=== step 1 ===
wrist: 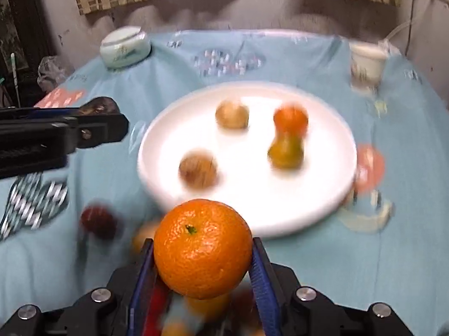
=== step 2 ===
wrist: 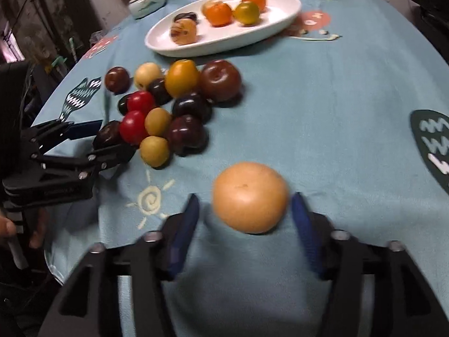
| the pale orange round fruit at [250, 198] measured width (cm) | 4.4 |
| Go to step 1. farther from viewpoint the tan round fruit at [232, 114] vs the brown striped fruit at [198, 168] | tan round fruit |
